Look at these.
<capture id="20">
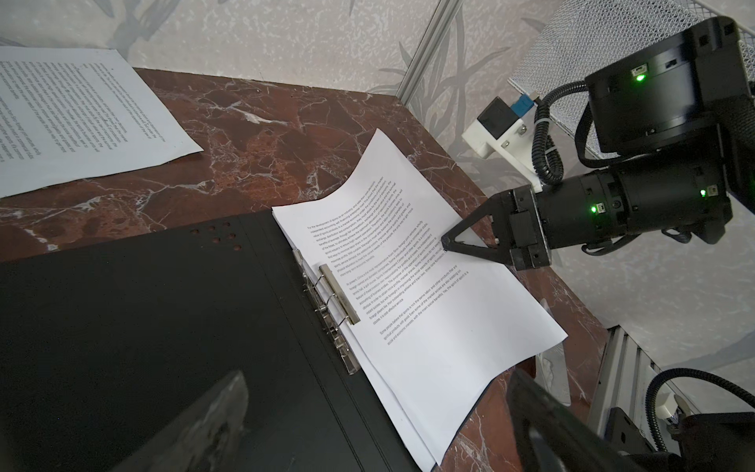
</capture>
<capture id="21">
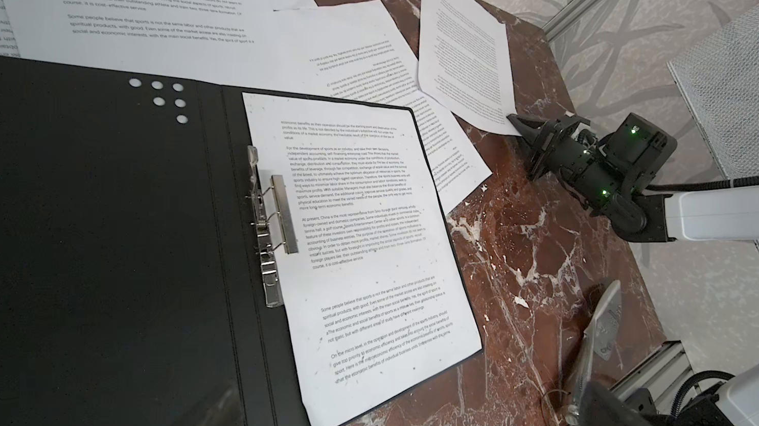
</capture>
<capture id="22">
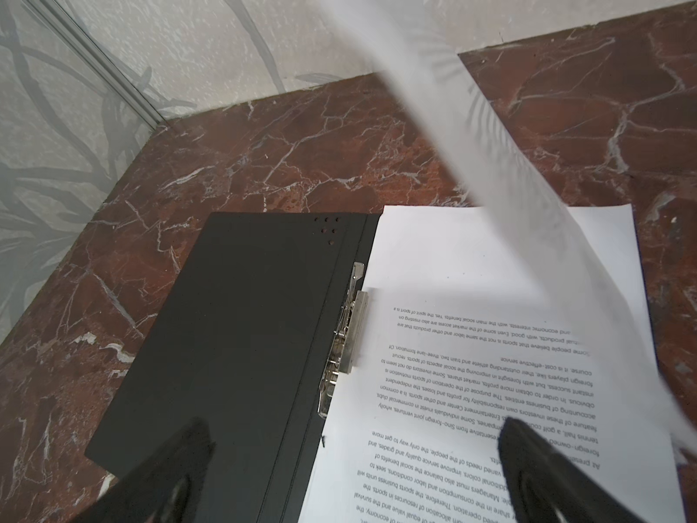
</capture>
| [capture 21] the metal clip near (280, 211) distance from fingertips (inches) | 9.2 |
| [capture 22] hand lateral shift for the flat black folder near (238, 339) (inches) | left by 4.7 |
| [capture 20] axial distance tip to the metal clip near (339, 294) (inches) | 6.2 |
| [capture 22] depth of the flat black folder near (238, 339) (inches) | 12.5 |
